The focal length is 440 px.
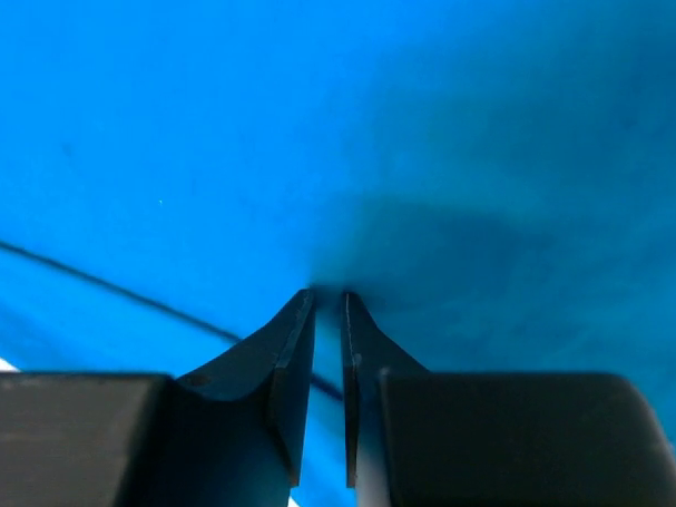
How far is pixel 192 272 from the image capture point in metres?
0.17

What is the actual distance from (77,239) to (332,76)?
14.0cm

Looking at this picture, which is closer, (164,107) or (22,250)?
(164,107)

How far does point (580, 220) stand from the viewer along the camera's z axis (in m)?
0.11

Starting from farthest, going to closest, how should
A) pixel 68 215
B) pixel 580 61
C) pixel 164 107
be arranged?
pixel 68 215 → pixel 164 107 → pixel 580 61

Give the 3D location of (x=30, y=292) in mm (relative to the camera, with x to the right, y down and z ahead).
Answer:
(-161, 20, 228)

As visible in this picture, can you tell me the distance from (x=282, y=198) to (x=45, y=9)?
3.64 inches

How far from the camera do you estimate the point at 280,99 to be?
0.396 ft

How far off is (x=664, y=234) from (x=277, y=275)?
114mm

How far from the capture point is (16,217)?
7.74 inches

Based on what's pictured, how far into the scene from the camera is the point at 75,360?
0.819 ft

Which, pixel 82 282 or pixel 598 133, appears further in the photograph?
pixel 82 282

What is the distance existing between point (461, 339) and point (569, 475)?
0.368 feet

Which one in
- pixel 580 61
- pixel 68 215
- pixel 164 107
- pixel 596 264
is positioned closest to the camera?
pixel 580 61

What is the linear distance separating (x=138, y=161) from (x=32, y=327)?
0.526ft

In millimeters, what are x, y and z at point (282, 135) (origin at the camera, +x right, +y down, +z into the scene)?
(-16, -34, 126)

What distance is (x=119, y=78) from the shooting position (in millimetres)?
137

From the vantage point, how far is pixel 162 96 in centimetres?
13.4

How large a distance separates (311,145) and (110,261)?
11.5cm

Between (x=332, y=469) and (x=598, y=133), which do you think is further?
(x=332, y=469)

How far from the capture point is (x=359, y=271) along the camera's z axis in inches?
5.55

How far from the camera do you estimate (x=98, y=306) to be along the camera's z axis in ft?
0.69

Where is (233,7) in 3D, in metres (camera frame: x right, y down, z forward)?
(-0.027, -0.064, 0.112)
